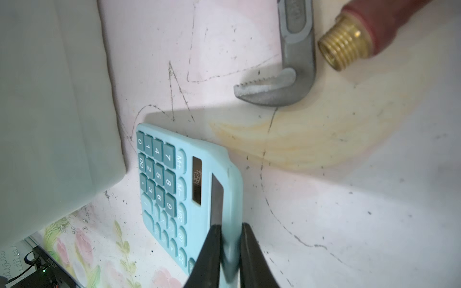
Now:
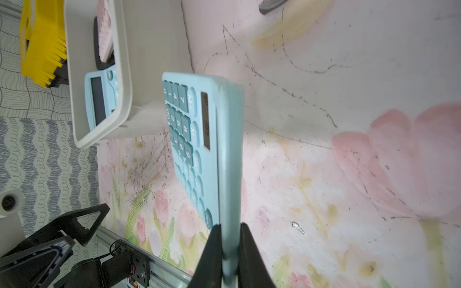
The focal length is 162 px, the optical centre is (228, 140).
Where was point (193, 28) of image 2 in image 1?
[115, 28]
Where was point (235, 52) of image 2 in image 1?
[184, 128]
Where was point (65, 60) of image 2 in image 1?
out of view
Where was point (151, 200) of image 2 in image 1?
[71, 233]
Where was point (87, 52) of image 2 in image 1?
out of view
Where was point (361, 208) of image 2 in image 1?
out of view
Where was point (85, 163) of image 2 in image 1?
out of view
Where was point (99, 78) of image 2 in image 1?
out of view
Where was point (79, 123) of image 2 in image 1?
out of view
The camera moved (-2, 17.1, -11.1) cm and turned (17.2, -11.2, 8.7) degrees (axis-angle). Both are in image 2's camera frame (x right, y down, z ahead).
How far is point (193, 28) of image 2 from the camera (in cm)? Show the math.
Match in image 1: (115, 28)
Lens distortion: small, but non-square pixels can throw off triangulation
Depth ≈ 31.5 cm
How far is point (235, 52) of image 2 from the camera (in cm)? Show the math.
Match in image 1: (184, 128)
Lens distortion: small, but non-square pixels can throw off triangulation
Depth ≈ 25.9 cm
